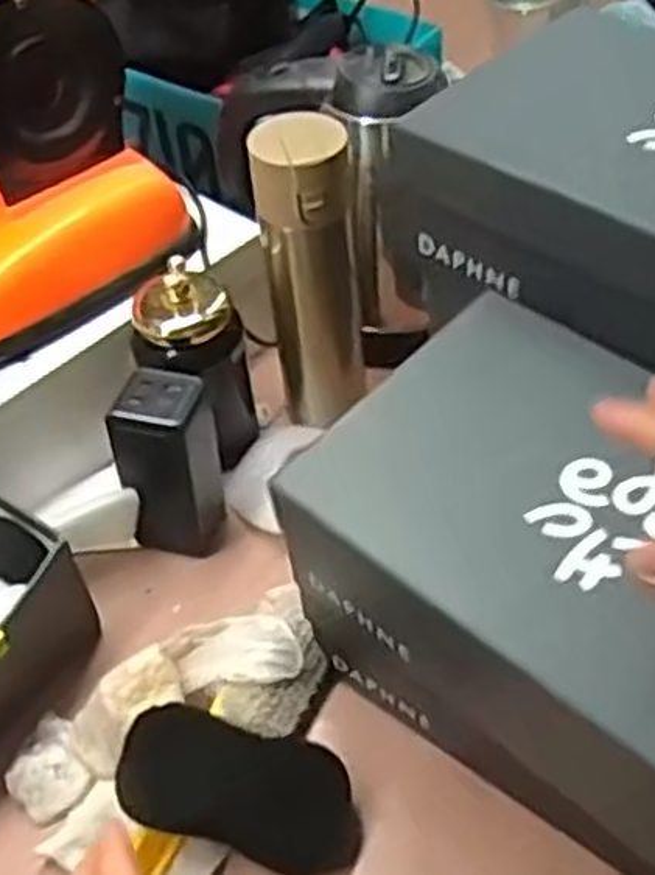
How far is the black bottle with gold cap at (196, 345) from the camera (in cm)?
72.6
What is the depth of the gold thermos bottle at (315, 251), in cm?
73.1
